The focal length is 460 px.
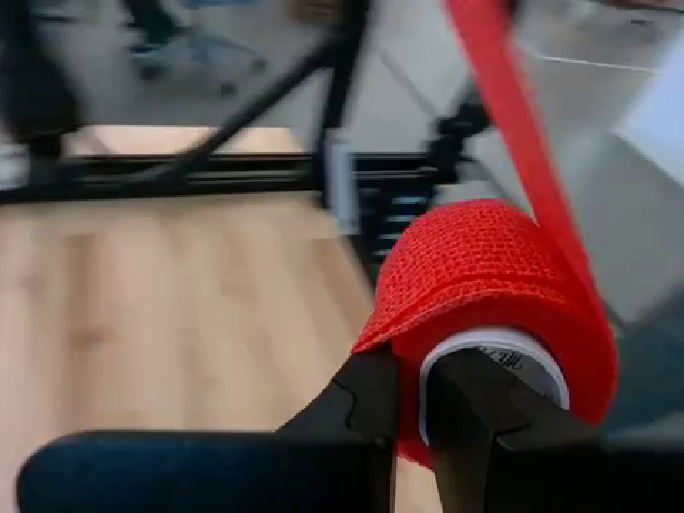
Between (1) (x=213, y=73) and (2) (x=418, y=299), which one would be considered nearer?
(2) (x=418, y=299)

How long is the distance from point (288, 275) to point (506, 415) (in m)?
0.536

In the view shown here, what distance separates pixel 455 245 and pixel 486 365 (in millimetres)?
33

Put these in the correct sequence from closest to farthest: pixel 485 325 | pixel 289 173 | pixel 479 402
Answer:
pixel 479 402 → pixel 485 325 → pixel 289 173

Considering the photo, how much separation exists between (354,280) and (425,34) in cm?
361.9

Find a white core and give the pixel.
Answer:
(515,358)

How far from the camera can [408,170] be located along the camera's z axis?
815mm

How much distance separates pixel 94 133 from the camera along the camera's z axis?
0.681 m

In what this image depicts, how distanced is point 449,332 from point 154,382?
1.414 ft

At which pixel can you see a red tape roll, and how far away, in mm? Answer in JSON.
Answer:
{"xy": [401, 342], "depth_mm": 88}

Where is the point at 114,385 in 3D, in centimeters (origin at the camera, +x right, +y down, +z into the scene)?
(-21.5, 12.2, 44.3)

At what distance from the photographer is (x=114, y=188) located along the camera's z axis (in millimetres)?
610

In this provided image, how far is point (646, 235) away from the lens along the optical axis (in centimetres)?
245.2

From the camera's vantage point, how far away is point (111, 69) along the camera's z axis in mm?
2337

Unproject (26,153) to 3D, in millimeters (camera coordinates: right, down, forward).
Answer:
(-378, -124, 564)

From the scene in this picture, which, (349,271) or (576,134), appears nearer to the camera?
(349,271)

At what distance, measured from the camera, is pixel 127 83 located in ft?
7.462

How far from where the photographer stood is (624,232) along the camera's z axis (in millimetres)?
2422

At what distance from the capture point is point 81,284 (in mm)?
513
